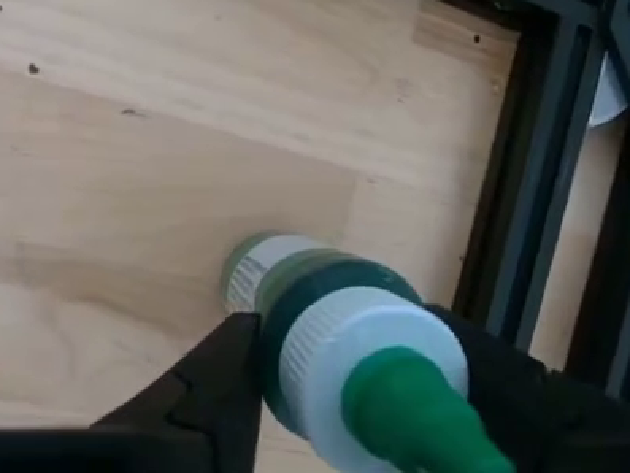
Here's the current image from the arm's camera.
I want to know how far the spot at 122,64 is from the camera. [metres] Around 0.149 m.
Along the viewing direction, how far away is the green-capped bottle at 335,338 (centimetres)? Around 7.9 cm.
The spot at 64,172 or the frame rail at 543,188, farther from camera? The frame rail at 543,188.
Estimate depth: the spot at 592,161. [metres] Around 0.197 m.
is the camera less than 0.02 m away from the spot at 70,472 No.
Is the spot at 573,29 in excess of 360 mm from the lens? No.
